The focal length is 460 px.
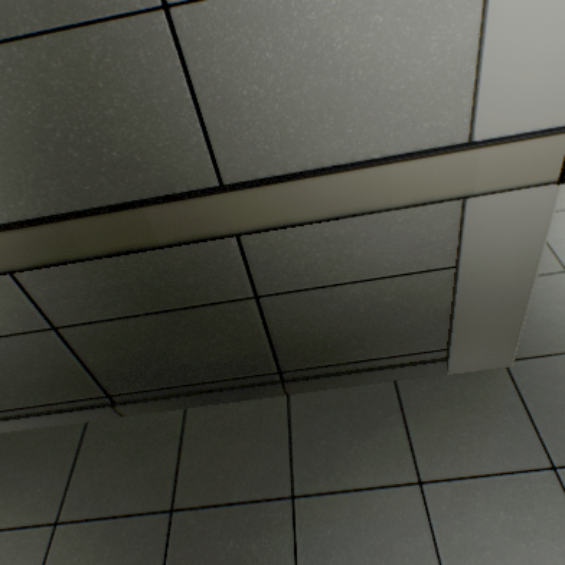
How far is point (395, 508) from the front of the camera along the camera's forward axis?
1720mm

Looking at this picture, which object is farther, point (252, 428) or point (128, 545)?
point (252, 428)

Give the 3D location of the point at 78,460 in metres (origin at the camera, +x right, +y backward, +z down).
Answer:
(-0.93, -2.12, 0.82)

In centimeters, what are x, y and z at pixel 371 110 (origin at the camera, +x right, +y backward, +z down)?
(24, -127, -47)

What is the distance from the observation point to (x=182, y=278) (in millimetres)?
1673

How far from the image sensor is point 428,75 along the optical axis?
47.6 inches

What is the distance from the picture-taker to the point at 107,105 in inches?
48.9

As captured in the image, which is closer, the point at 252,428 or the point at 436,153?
the point at 436,153

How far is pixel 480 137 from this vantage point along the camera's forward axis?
1305mm

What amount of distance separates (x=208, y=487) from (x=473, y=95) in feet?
5.66

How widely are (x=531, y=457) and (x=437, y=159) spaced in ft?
4.05

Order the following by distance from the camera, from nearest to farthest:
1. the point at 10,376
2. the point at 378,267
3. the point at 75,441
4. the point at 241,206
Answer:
the point at 241,206 → the point at 378,267 → the point at 10,376 → the point at 75,441

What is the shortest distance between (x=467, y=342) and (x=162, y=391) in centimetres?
138

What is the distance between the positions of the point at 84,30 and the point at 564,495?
210 centimetres

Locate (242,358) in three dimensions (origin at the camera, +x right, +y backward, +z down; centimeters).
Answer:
(-17, -200, 33)

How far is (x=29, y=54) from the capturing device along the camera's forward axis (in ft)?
3.78

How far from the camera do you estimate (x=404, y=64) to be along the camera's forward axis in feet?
3.90

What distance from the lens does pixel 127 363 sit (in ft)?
6.56

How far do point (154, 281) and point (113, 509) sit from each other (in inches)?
39.8

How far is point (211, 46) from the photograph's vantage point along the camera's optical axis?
3.77ft

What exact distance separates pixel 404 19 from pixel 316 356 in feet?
4.31

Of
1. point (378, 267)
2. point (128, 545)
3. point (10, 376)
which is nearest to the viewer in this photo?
point (378, 267)

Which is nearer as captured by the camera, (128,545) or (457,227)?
(457,227)
